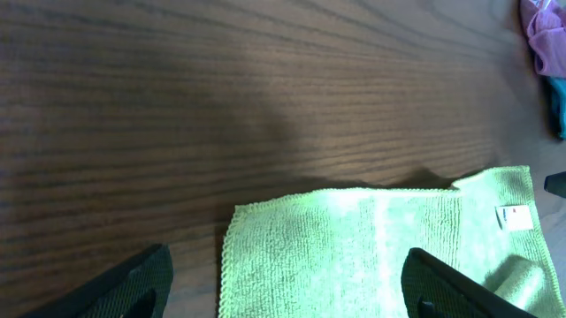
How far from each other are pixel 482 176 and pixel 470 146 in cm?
2.9

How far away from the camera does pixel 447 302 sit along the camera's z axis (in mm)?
70

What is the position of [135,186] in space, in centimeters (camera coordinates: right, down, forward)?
(-6.1, 1.1, 11.7)

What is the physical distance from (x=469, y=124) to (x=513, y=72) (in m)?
0.144

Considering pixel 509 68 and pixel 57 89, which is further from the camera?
pixel 509 68

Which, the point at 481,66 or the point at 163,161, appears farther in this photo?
the point at 481,66

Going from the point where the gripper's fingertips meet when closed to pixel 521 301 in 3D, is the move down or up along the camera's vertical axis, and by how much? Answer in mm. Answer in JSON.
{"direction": "down", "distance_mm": 78}

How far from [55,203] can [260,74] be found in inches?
4.26

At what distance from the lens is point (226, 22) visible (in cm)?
15.2

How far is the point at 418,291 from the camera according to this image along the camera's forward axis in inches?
3.30

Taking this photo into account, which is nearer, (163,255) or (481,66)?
(163,255)

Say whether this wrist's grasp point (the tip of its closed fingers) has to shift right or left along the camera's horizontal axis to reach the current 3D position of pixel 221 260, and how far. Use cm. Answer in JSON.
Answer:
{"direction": "left", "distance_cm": 2.8}

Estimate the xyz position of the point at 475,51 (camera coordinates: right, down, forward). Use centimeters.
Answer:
(19.8, -11.2, 29.6)

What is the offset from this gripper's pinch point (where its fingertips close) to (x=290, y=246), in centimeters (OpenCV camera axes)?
(0.3, 1.0, 4.8)

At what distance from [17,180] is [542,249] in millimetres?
361

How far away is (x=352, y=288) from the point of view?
0.523 feet

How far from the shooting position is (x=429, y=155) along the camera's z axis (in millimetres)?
223

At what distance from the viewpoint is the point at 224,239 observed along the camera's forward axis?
0.429 ft

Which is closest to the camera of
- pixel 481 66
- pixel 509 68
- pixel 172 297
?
pixel 172 297

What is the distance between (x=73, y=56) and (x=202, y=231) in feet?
0.291

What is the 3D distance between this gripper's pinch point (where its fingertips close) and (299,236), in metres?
0.053

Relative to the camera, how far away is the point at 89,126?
4.43 inches

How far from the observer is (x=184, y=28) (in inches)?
5.49

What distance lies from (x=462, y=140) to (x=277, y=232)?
0.665 ft

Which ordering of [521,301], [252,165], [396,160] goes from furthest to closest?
1. [521,301]
2. [396,160]
3. [252,165]

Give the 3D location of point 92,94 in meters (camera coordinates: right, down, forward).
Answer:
(-0.078, -0.026, 0.115)

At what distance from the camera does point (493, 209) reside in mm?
247
